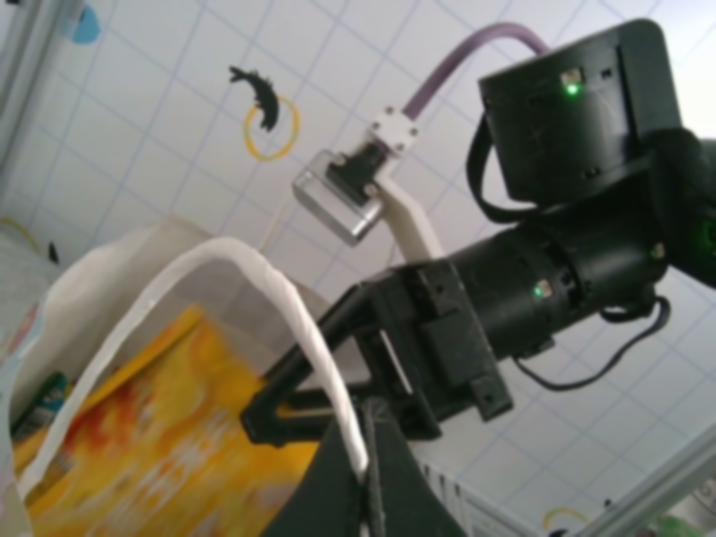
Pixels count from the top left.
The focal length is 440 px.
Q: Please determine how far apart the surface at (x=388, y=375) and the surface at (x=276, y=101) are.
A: 44.6cm
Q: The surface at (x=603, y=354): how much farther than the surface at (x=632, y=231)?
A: 40.0cm
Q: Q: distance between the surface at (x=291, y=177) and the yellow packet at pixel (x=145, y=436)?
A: 39.7cm
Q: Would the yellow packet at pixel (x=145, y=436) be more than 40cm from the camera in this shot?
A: No
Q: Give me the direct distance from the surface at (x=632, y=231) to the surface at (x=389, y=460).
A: 18.1cm
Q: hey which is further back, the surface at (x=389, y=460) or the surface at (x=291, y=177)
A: The surface at (x=291, y=177)
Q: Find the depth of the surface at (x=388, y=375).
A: 18.1cm
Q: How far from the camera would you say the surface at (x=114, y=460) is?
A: 21.3cm
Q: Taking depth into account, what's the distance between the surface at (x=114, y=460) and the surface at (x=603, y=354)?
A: 59.5cm
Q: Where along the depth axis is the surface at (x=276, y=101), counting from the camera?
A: 53.4cm
